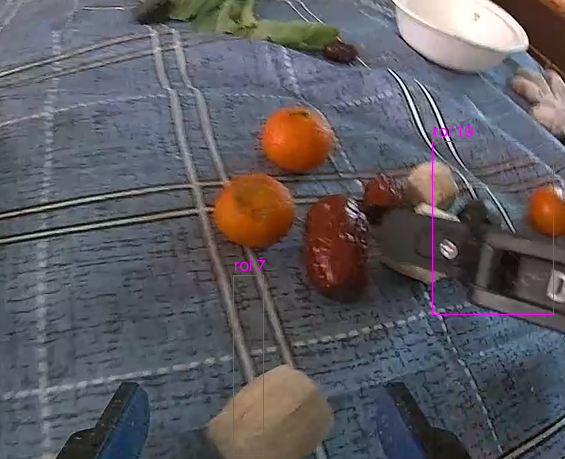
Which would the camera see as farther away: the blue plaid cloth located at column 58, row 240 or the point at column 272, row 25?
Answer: The point at column 272, row 25 is the farther one.
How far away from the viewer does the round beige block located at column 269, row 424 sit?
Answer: The round beige block located at column 269, row 424 sits about 0.106 m away.
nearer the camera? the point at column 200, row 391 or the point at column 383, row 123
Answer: The point at column 200, row 391 is the nearer one.
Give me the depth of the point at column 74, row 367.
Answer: Maybe 0.128 m.
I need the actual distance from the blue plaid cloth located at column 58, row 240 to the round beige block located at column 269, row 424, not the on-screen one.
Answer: Around 0.118 m, point to point.
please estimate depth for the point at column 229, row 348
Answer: That's 0.145 m.
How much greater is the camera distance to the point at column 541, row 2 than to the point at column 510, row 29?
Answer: It's 0.308 m deeper.
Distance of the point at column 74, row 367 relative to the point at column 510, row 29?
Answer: I get 0.475 m.
